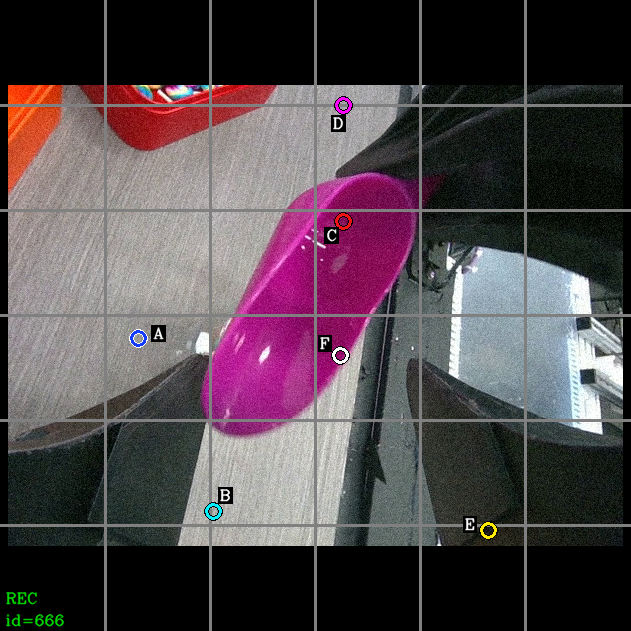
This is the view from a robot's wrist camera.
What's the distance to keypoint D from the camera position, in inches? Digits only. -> 19.6
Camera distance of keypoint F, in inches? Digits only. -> 6.2
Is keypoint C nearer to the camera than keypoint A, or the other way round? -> keypoint C
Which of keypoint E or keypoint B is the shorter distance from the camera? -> keypoint E
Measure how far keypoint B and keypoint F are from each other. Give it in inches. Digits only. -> 8.7
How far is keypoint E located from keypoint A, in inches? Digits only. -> 11.0
